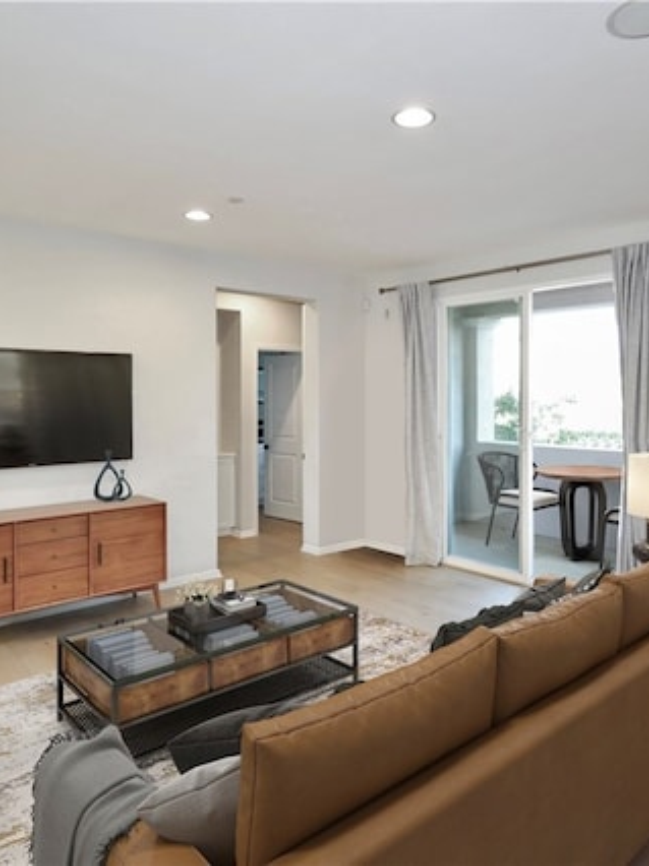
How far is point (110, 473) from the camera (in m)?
4.680
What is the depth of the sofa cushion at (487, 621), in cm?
216.6
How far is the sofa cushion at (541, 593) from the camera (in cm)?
240.6
